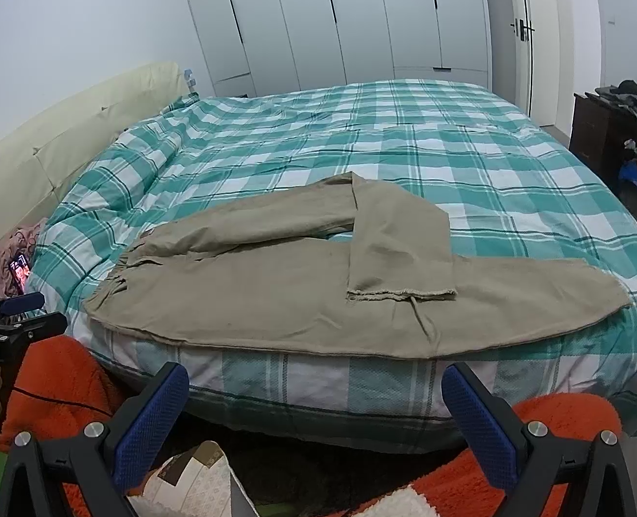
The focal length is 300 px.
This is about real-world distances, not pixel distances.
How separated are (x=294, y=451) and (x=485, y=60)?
9.225 ft

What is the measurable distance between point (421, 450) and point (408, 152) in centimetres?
71.4

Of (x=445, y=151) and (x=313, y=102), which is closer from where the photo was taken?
(x=445, y=151)

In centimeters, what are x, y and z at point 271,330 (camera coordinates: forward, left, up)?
(37.0, 6.0, -9.1)

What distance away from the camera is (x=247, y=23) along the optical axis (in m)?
1.675

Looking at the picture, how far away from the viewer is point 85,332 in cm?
40.6

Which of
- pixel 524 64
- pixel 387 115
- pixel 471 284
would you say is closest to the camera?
pixel 471 284

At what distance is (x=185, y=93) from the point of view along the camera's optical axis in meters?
1.651

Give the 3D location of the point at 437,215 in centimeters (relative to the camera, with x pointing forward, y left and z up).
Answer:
(51.5, -21.6, 8.0)

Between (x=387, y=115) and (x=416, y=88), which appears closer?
(x=387, y=115)

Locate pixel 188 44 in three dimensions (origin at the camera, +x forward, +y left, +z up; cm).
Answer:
(170.1, 97.3, 166.0)

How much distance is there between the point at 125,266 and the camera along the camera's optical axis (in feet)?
1.790

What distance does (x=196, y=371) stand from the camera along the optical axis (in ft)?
1.218

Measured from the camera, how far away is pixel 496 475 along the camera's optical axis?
68mm

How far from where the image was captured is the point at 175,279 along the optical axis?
0.475 metres

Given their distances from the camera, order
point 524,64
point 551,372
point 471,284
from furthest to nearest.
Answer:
1. point 524,64
2. point 471,284
3. point 551,372

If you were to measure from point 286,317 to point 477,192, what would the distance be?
0.492m

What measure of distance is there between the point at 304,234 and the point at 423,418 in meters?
0.361

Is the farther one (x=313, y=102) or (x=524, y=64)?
(x=524, y=64)

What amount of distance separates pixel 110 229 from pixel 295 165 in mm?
558

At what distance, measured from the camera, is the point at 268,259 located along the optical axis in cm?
49.0

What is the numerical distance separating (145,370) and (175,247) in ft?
0.818

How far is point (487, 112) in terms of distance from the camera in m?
0.979
